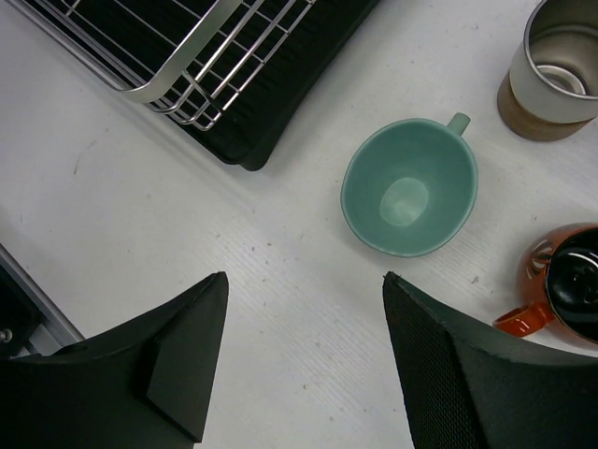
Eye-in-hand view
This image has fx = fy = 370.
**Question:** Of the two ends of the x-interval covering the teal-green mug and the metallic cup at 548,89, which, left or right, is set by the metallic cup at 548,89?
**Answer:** right

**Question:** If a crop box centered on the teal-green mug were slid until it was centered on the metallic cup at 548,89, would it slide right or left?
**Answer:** right

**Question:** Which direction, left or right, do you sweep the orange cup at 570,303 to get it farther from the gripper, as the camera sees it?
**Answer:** right

